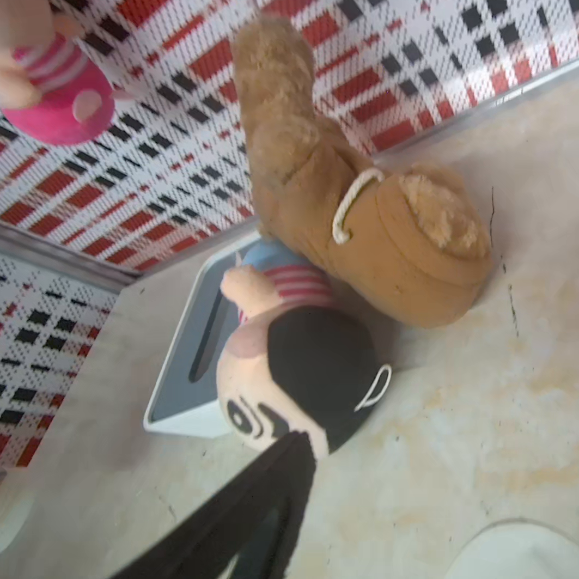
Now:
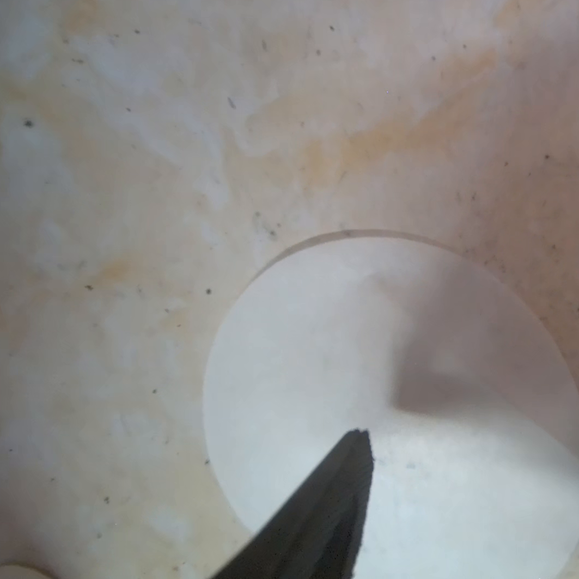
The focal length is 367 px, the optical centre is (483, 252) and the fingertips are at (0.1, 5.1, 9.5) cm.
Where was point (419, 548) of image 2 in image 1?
out of view
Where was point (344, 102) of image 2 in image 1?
[529, 454]
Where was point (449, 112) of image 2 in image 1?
[574, 467]
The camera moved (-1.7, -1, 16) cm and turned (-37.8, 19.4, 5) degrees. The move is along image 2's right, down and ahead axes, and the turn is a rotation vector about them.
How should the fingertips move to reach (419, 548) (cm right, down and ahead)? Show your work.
Same point in image 1: out of view, so can't triangulate
Estimated depth ≈ 11.9 cm
Right of the camera ≈ -2.1 cm
Down from the camera ≈ 9.0 cm
From the fingertips = (right, down, depth) - fingertips = (-2.1, 9.0, 11.9) - (0.1, 5.1, 9.5) = (-2.2, 3.9, 2.4) cm
Between the fingers? no
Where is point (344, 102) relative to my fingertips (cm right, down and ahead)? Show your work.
Same point in image 1: (529, 454)
Lens distortion: small, but non-square pixels can throw off triangulation
Estimated depth ≈ 10.2 cm
Right of the camera ≈ -3.9 cm
Down from the camera ≈ -3.9 cm
From the fingertips = (right, down, depth) - fingertips = (-3.9, -3.9, 10.2) - (0.1, 5.1, 9.5) = (-4.0, -9.0, 0.7) cm
Between the fingers? no
